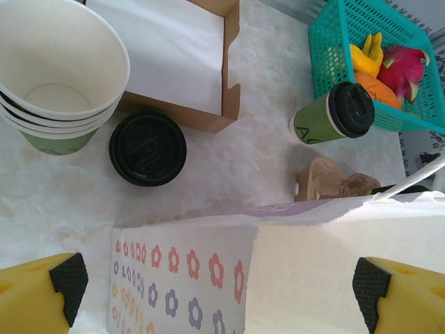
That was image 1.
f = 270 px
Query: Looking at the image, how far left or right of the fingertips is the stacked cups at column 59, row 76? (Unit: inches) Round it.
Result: For the stacked cups at column 59, row 76: 6 in to the left.
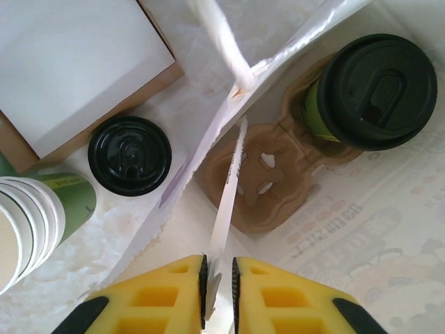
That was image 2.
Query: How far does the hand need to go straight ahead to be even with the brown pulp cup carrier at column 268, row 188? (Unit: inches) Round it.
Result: Estimated 9 in.
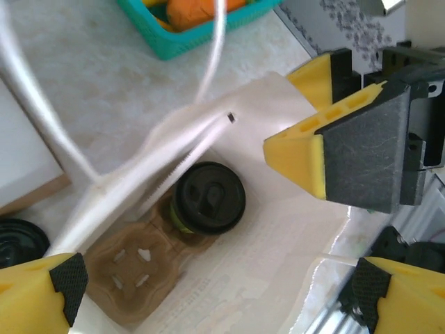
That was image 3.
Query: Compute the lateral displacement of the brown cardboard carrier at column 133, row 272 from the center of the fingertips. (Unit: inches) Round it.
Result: Looks like 5 in to the left.
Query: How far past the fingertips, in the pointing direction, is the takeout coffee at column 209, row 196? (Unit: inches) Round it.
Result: 8 in from the fingertips.
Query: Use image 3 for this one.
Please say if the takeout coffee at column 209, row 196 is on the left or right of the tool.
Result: Should be left.
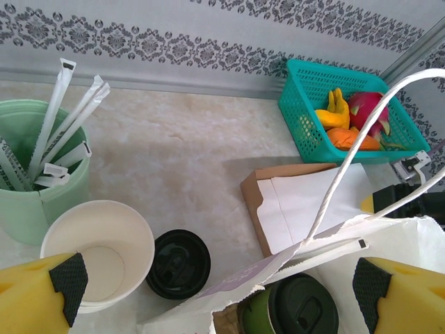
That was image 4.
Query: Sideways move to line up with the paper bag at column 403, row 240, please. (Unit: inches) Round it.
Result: That's 7 in to the right.
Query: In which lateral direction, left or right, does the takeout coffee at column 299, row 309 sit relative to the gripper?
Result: Confirmed: right.
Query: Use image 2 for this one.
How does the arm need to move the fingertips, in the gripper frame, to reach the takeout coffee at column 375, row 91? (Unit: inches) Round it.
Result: 4 in to the right, 1 in up and 5 in forward in the gripper frame.
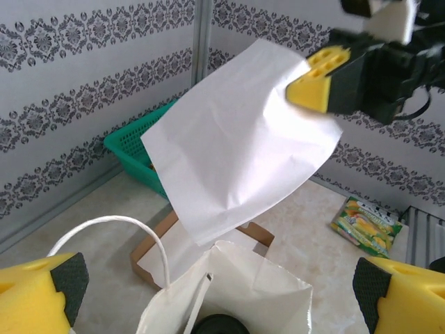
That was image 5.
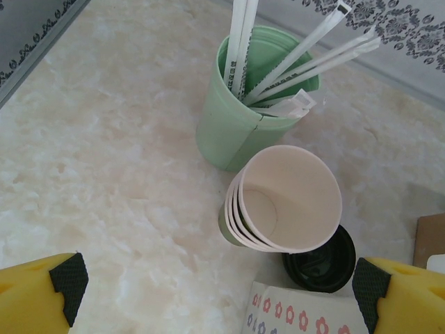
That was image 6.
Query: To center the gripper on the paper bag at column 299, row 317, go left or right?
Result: For the paper bag at column 299, row 317, it's right.
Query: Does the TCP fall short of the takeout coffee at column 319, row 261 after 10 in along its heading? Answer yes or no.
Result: No
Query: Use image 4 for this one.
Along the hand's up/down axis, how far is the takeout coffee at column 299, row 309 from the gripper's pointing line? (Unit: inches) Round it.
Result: Jog 8 in down.
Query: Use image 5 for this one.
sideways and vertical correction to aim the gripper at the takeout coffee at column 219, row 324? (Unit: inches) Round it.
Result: Jog 0 in to the left and 11 in down.
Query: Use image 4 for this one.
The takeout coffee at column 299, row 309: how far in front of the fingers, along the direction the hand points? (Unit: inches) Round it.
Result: 5 in along the approach axis.
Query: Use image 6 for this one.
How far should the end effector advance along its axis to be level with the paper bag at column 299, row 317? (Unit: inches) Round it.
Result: 3 in or so.
